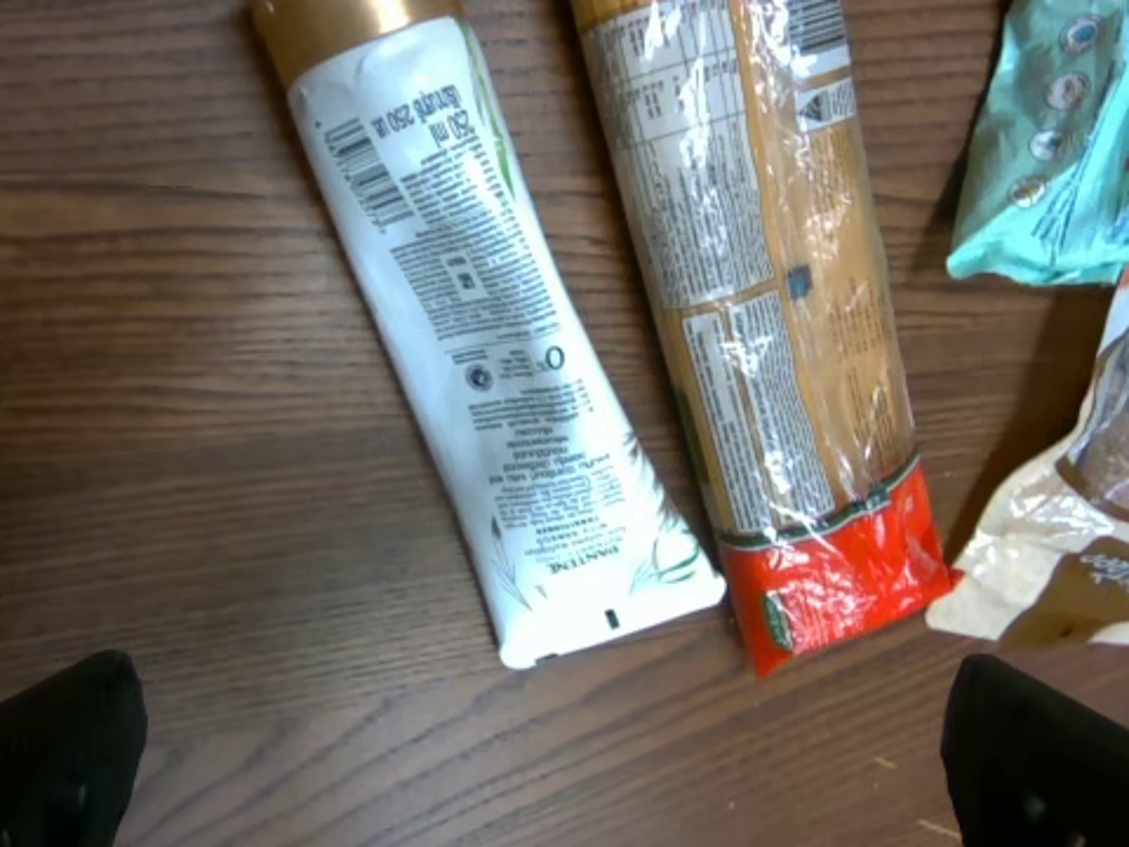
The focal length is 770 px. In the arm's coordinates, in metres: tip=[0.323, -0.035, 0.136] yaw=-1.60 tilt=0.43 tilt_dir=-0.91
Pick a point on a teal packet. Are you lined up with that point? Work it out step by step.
Teal packet: pixel (1050, 231)
Spot straight below the gripper: (367, 448)
Error right in the picture: about 0.237 m
Error up in the picture: about 0.071 m
Picture right, in the arm's axes = (cos(yaw), sin(yaw)) = (cos(-1.60), sin(-1.60)) = (-0.029, -1.000)
Picture up, in the arm's axes = (-sin(yaw), cos(yaw)) = (1.000, -0.029)
Move = error right * picture right + error up * picture up = 0.237 * (-0.029, -1.000) + 0.071 * (1.000, -0.029) = (0.064, -0.239) m
Goal = tip + move = (0.323, -0.035) + (0.064, -0.239) = (0.387, -0.274) m
Distance to move = sqrt(0.064^2 + (-0.239)^2) = 0.247 m
Lined up (within 0.02 m)? 0.247 >= 0.02, so no
